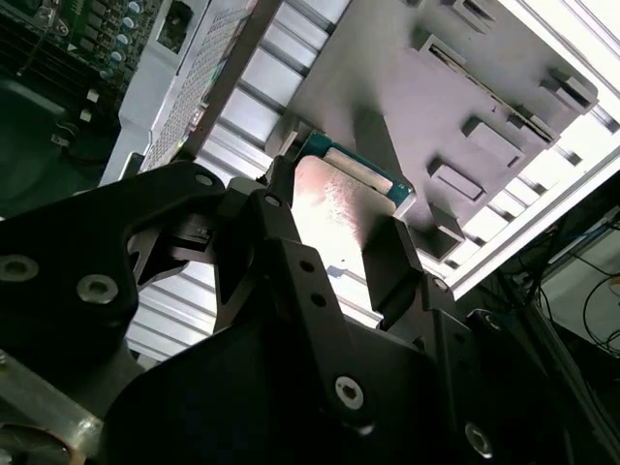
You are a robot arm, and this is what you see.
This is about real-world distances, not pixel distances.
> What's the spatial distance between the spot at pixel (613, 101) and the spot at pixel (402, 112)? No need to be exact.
Approx. 18 cm
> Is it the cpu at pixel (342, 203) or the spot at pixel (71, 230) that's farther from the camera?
The cpu at pixel (342, 203)
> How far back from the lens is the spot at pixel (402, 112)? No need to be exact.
Approx. 34 cm
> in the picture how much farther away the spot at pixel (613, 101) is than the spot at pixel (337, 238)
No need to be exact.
Approx. 17 cm
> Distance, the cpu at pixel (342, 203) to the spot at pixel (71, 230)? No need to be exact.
Approx. 10 cm
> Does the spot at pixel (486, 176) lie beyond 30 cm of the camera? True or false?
True
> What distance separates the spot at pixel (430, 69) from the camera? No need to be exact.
Approx. 32 cm
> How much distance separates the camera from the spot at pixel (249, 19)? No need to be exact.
Approx. 29 cm
